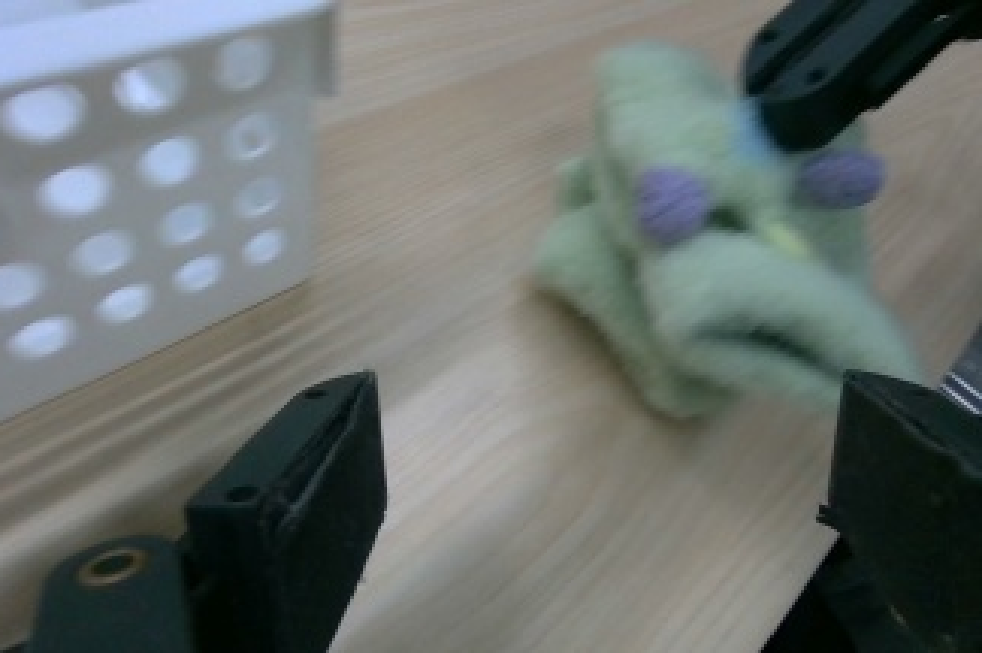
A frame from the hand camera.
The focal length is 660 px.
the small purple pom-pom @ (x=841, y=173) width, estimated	1 cm
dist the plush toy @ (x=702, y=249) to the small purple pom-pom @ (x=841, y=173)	3 cm
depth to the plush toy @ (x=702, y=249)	13 cm
